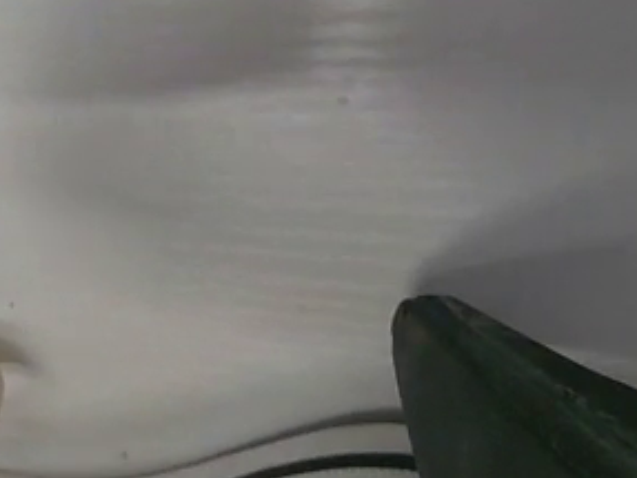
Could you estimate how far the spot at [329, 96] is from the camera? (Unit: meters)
0.141 meters
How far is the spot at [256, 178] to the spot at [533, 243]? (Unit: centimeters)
4.2 centimeters
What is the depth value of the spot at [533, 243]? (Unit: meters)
0.146 meters
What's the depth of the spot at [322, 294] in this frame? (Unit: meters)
0.164 meters
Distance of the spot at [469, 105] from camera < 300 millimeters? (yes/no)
yes
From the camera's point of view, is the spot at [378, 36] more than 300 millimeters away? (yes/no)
no
